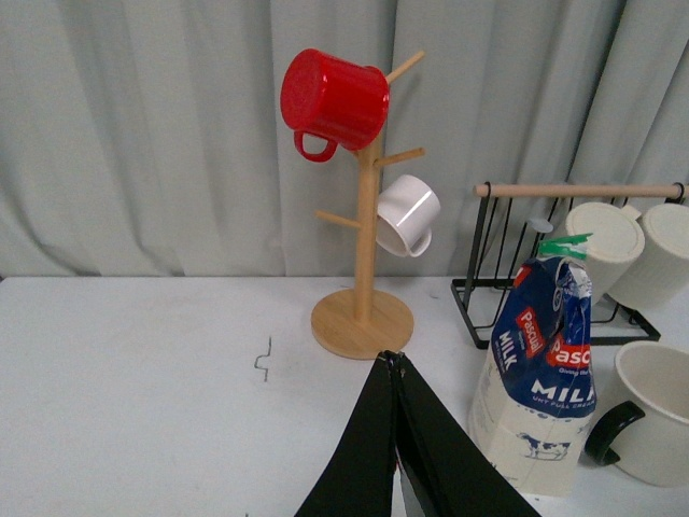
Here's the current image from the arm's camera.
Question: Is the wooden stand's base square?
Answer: No, it's round

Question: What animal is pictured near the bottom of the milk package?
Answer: A cow

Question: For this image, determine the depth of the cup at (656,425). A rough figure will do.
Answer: 329mm

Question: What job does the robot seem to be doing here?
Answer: Probably handling or hanging mugs

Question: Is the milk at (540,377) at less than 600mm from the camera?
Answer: yes

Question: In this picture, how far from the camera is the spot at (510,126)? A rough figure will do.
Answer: 500mm

